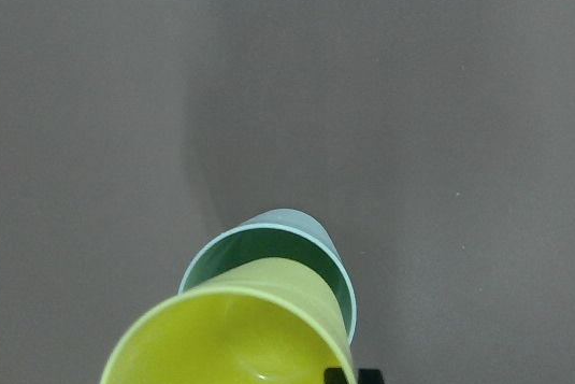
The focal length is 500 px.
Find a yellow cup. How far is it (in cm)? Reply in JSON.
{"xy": [261, 326], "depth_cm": 21.0}
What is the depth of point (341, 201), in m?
0.296
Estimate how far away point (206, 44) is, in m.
0.297
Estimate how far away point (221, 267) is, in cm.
26.2
